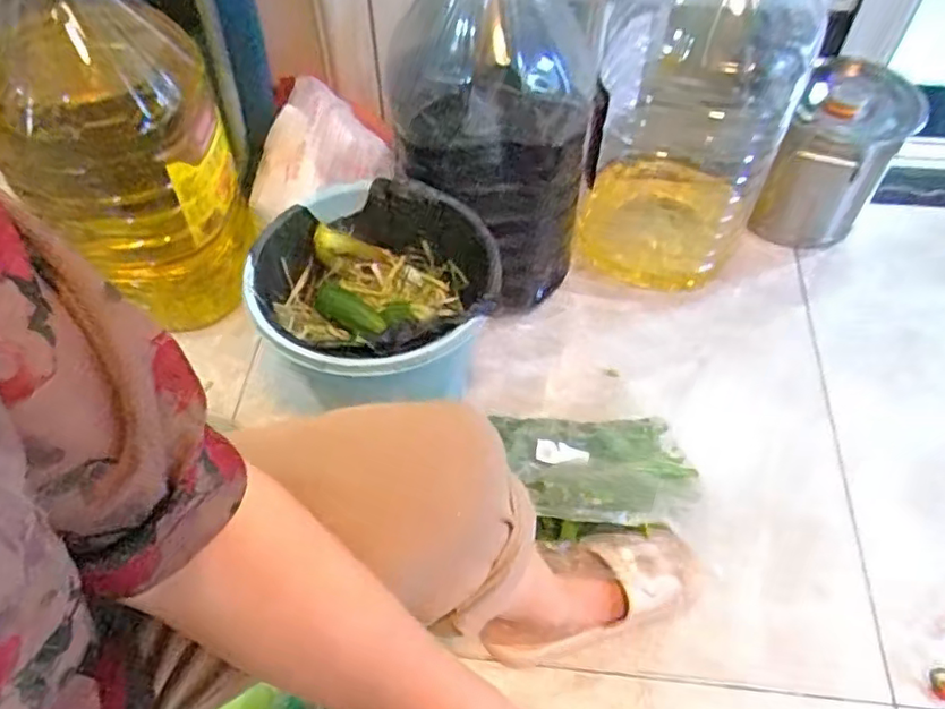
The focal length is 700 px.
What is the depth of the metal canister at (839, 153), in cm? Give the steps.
Opposite edges: (885, 66), (793, 248)
True size ≈ 30.1 cm
Size in the image = √((885 - 793)² + (248 - 66)²) = 204 px
Distance = focal length · true size / size in the image = 700 · 30.1 / 204 = 103.3 cm
